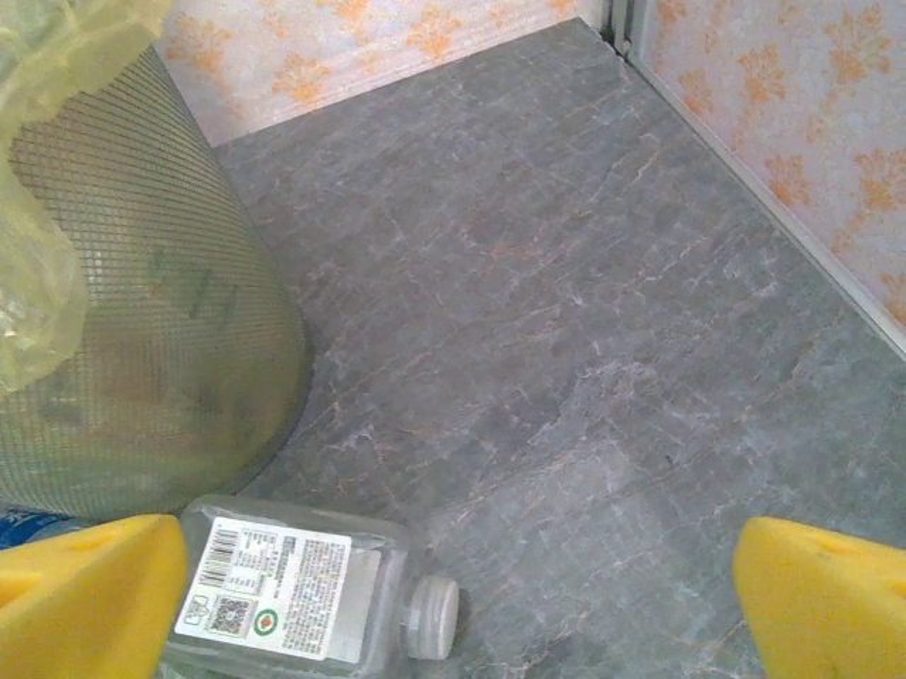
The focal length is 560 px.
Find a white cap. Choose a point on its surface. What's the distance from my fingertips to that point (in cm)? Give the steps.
Where the fingertips would meet: at (460, 542), depth ≈ 9.3 cm
White cap: at (432, 608), depth ≈ 28.1 cm
Ahead = object depth − fingertip depth = 28.1 − 9.3 = 18.8 cm
Right of the fingertips ≈ -1.4 cm
Down from the fingertips ≈ 10.5 cm
Total distance = √(ahead² + right² + down²) = √(18.8² + (-1.4)² + 10.5²) = 21.6 cm
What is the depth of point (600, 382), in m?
0.380
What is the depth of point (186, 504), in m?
0.353
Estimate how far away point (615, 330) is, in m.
0.399
